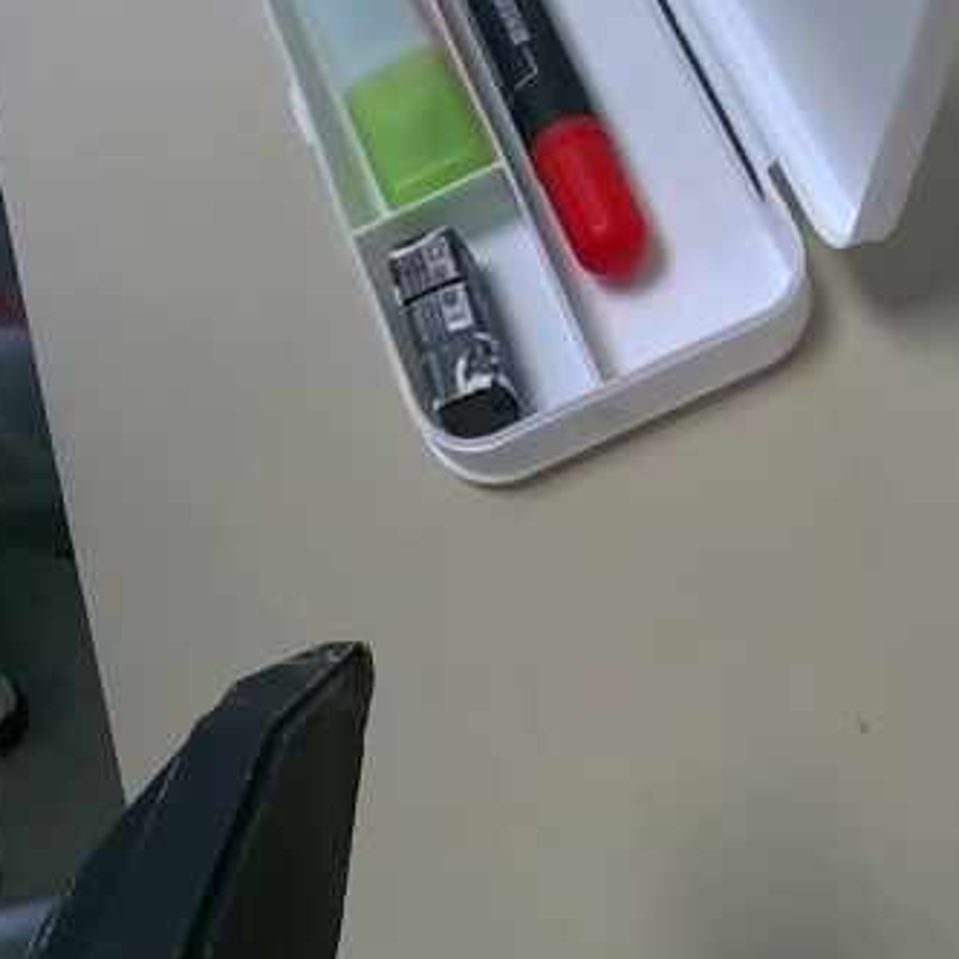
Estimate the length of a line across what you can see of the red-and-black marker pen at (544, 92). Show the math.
Actual size ≈ 1.6 cm
Endpoints: (510, 108), (579, 77)
Size in the image = sqrt((579 - 510)^2 + (108 - 77)^2) = 76 px
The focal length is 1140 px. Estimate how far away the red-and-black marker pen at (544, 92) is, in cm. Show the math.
Depth = focal length * actual size / size in the image = 1140 * 1.6 / 76 = 24.0 cm
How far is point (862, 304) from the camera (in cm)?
22.9
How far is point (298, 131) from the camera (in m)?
0.275
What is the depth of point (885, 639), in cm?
20.9
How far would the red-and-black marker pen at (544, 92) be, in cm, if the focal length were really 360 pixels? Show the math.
Depth = focal length * actual size / size in the image = 360 * 1.6 / 76 = 7.6 cm
